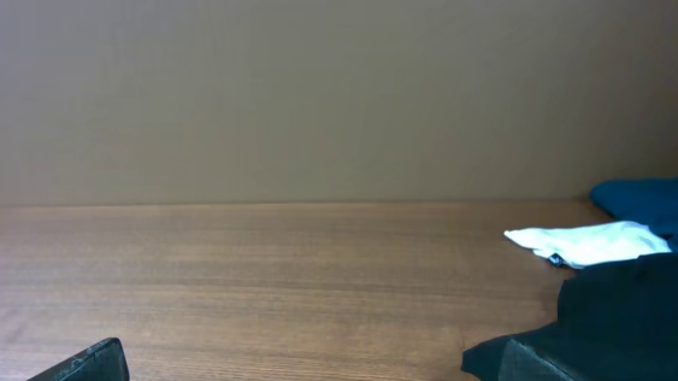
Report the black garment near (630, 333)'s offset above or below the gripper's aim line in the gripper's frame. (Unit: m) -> down 0.130m
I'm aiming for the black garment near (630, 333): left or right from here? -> right
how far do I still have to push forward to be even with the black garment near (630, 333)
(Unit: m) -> 0.158m
